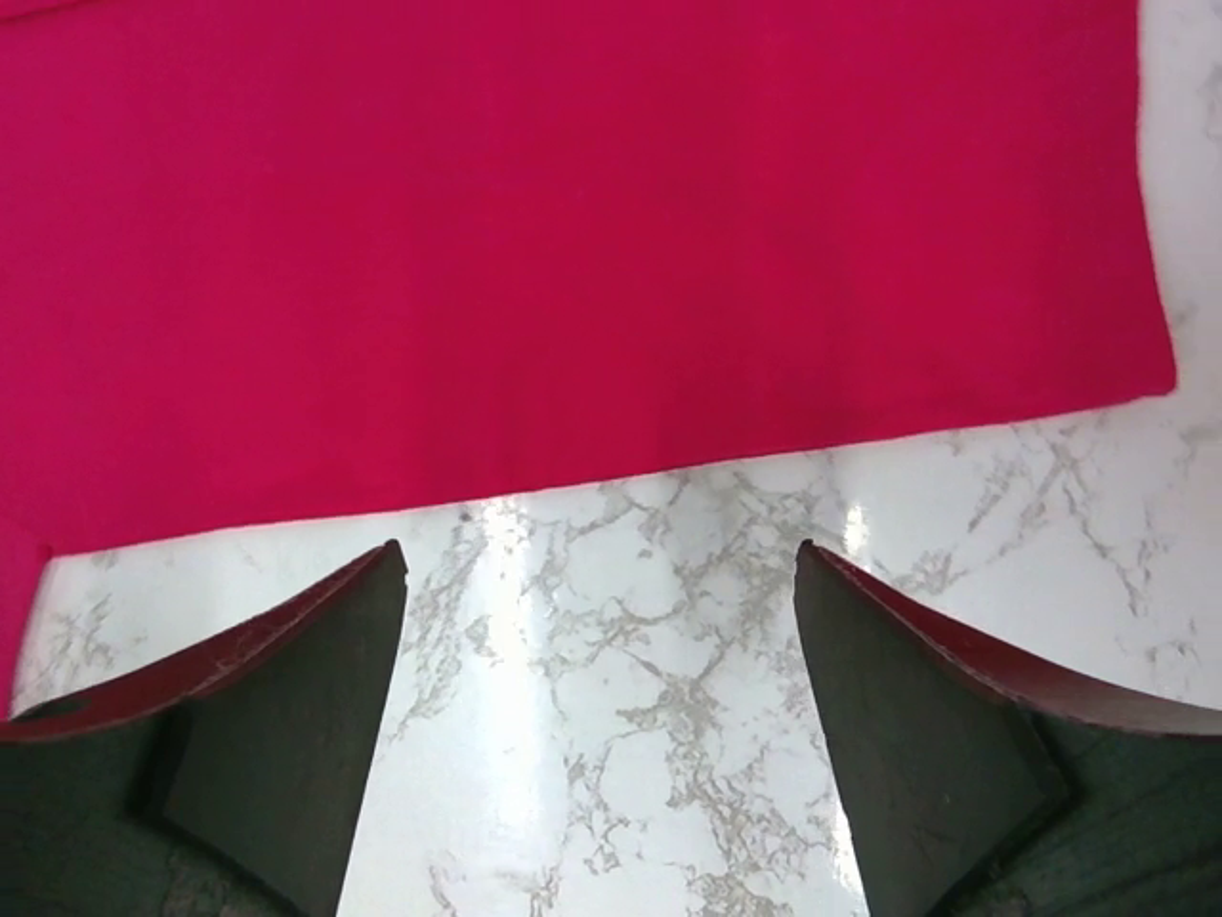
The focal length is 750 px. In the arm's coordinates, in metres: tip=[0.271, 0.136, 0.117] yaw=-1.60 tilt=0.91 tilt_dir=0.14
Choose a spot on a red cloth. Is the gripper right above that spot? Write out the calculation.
Red cloth: pixel (379, 253)
Where the gripper would land: (666, 530)
Offset right in the image ≈ -0.103 m
Offset up in the image ≈ 0.100 m
Image right, in the arm's axes = (cos(yaw), sin(yaw)) = (cos(-1.60), sin(-1.60)) = (-0.029, -1.000)
Image up, in the arm's axes = (-sin(yaw), cos(yaw)) = (1.000, -0.029)
Move = offset right × image right + offset up × image up = -0.103 × (-0.029, -1.000) + 0.100 × (1.000, -0.029) = (0.103, 0.100) m
Goal = tip + move = (0.271, 0.136) + (0.103, 0.100) = (0.374, 0.236) m
Distance to move = √(0.103² + 0.100²) = 0.144 m
Lined up (within 0.02 m)? 0.144 ≥ 0.02, so no
